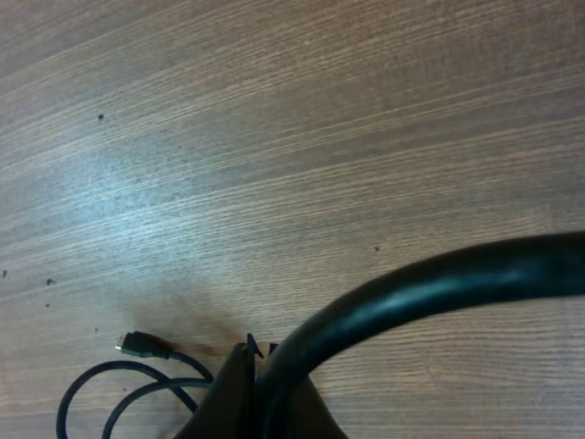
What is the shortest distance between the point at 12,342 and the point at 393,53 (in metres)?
0.386

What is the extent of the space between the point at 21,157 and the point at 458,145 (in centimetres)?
33.2

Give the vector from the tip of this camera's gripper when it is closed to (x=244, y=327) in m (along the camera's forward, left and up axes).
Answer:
(0.184, 0.028, -0.042)

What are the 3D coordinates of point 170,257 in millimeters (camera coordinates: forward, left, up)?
(288, 91, -28)

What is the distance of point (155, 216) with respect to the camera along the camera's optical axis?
287mm

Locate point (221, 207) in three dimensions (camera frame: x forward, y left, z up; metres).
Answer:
(0.274, 0.050, 0.008)

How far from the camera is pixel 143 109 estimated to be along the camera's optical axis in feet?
0.924

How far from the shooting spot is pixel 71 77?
29.4 centimetres

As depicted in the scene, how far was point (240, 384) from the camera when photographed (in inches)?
2.77

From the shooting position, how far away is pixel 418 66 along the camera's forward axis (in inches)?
9.28

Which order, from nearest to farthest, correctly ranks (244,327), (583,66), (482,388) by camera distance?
1. (583,66)
2. (482,388)
3. (244,327)

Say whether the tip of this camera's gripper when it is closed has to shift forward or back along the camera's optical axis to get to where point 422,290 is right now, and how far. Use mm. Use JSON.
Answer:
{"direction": "back", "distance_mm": 41}

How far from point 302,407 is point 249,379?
14mm

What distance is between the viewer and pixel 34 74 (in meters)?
0.303

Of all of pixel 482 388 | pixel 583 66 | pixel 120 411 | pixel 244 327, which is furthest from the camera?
pixel 120 411

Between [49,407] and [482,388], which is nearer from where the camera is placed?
[482,388]

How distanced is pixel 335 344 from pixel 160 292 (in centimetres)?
25.7

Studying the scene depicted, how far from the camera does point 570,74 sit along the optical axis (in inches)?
8.61

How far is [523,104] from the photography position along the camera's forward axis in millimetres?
225

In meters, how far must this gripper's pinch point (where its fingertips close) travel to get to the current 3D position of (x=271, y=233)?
0.174

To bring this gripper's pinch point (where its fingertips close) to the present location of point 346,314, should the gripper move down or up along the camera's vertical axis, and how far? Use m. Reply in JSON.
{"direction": "up", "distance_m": 0.021}

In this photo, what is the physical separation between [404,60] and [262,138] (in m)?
0.098

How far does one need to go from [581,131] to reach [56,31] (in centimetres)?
36.0

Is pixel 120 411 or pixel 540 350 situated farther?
pixel 120 411

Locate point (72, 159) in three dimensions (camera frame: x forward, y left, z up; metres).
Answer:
(0.301, 0.175, 0.048)

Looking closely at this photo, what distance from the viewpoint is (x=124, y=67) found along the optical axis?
0.926 ft

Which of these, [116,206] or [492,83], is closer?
[492,83]
